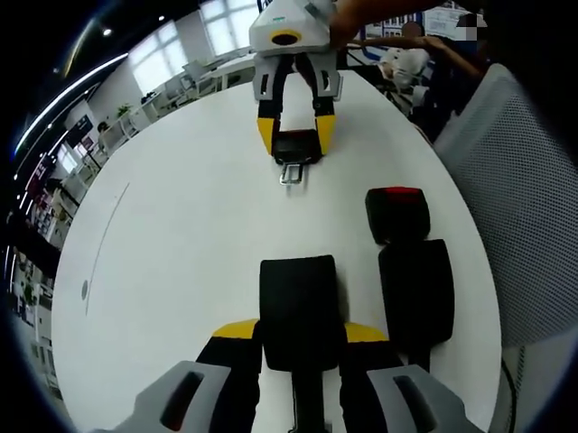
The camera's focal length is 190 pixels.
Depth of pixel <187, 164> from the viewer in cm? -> Roughly 26.1 cm
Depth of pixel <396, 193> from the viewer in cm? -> Roughly 14.1 cm
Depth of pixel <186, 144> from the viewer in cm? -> Roughly 30.3 cm
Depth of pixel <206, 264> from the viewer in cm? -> Roughly 16.7 cm
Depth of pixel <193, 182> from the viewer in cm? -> Roughly 23.2 cm
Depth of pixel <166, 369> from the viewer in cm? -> Roughly 11.5 cm
